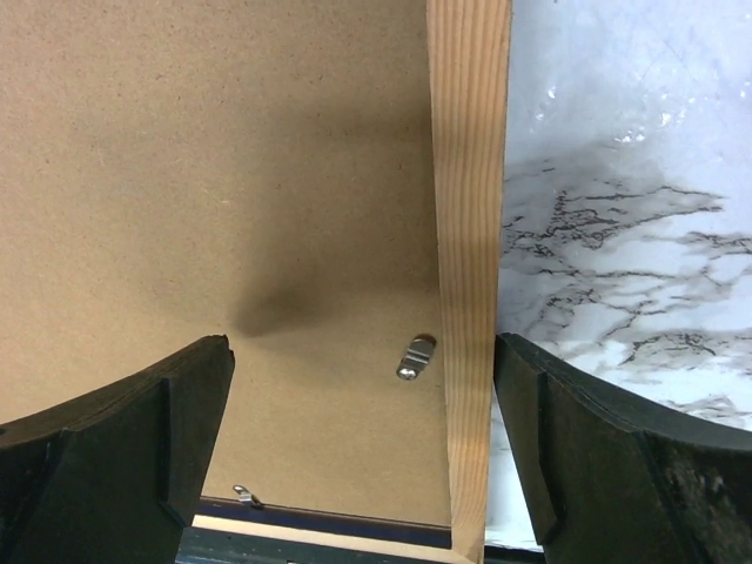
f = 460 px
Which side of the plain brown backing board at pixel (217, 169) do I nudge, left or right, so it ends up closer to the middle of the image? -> left
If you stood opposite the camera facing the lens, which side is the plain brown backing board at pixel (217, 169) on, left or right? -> right
